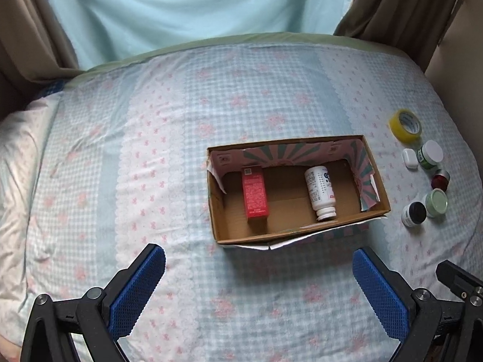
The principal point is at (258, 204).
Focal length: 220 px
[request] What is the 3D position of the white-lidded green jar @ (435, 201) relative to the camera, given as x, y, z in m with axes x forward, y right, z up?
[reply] 0.432, 0.445, -0.045
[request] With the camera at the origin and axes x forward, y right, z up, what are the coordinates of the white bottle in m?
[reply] 0.422, 0.124, -0.031
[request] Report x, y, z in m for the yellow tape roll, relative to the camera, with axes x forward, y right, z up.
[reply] 0.554, 0.442, 0.178
